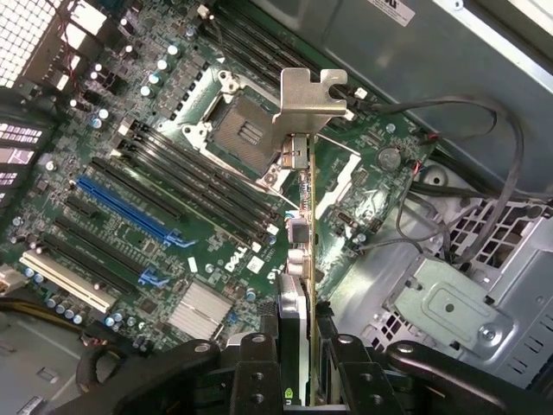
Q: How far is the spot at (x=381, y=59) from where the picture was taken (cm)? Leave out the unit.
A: 24.6
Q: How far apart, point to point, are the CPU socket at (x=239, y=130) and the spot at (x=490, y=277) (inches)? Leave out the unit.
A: 9.0
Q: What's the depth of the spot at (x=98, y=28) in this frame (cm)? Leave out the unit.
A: 25.9
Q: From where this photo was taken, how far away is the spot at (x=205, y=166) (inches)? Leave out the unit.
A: 11.5
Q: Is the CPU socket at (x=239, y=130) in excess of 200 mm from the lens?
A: yep
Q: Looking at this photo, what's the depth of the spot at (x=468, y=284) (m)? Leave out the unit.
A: 0.236
